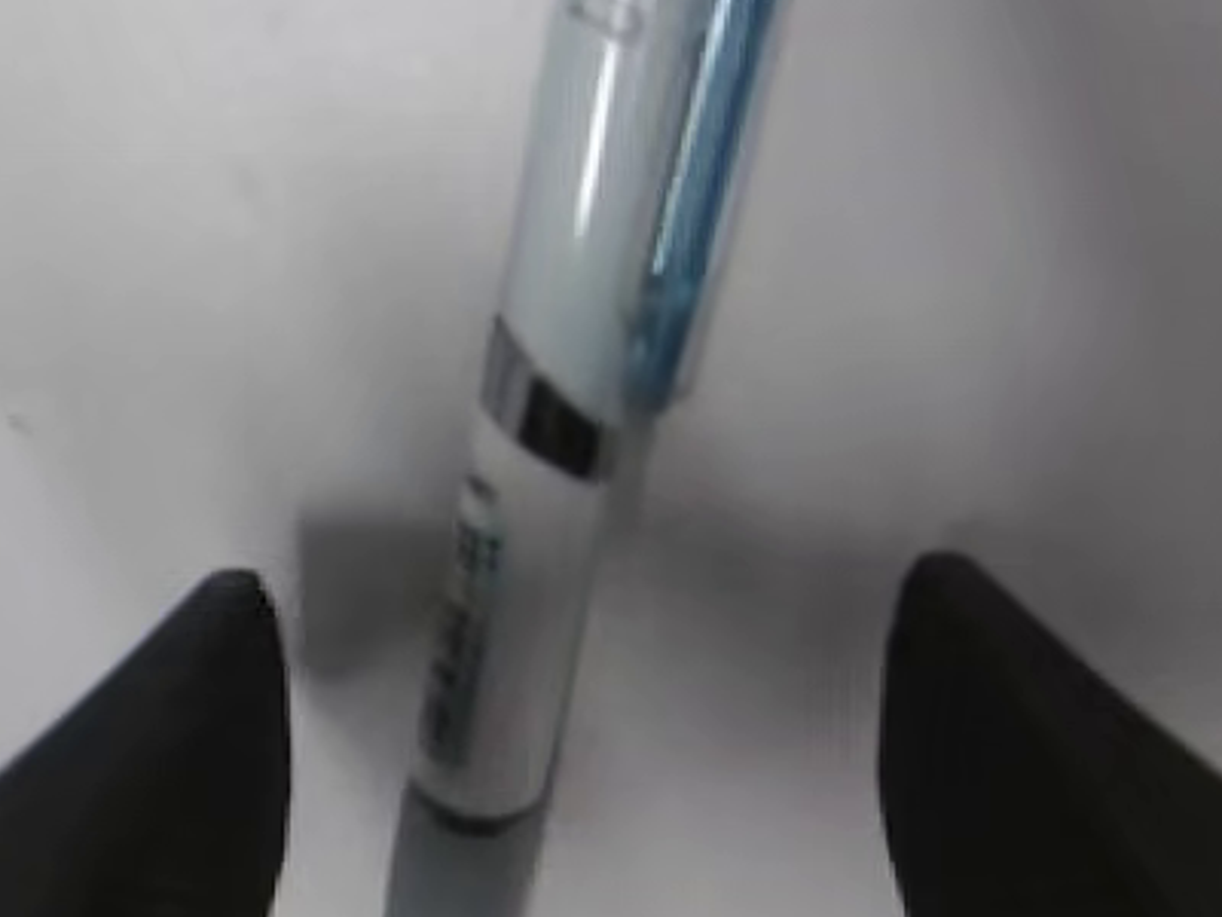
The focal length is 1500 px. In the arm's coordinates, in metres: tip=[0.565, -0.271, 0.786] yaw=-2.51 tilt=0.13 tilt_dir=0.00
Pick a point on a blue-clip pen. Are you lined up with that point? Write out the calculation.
Blue-clip pen: at (600, 301)
Where the gripper would land: (590, 680)
Error right in the picture ≈ 0.001 m
Error up in the picture ≈ 0.033 m
Picture right, in the arm's axes = (cos(yaw), sin(yaw)) = (cos(-2.51), sin(-2.51)) = (-0.807, -0.590)
Picture up, in the arm's axes = (-sin(yaw), cos(yaw)) = (0.590, -0.807)
Move = error right * picture right + error up * picture up = 0.001 * (-0.807, -0.590) + 0.033 * (0.590, -0.807) = (0.019, -0.027) m
New position = tip + move = (0.565, -0.271) + (0.019, -0.027) = (0.584, -0.298) m
Length of the move = sqrt(0.019^2 + (-0.027)^2) = 0.033 m
Lined up (within 0.02 m)? 0.033 >= 0.02, so no
